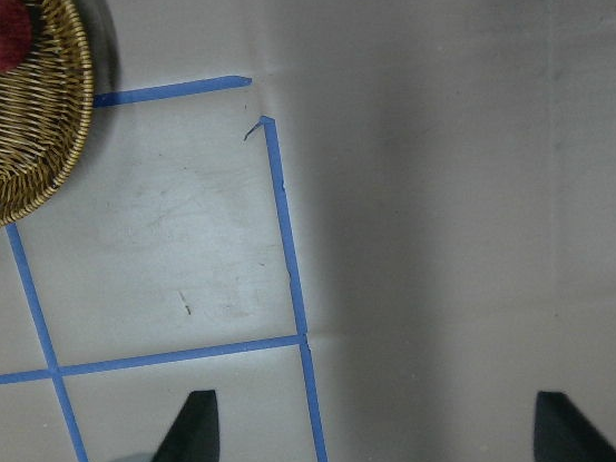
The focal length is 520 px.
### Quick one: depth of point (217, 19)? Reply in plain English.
In this image, the depth of point (217, 19) is roughly 42 centimeters.

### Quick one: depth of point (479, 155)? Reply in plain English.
In this image, the depth of point (479, 155) is roughly 44 centimeters.

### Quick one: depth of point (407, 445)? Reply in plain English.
In this image, the depth of point (407, 445) is roughly 51 centimeters.

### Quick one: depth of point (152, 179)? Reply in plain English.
In this image, the depth of point (152, 179) is roughly 45 centimeters.

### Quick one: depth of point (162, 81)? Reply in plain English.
In this image, the depth of point (162, 81) is roughly 43 centimeters.

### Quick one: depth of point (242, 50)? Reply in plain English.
In this image, the depth of point (242, 50) is roughly 42 centimeters.

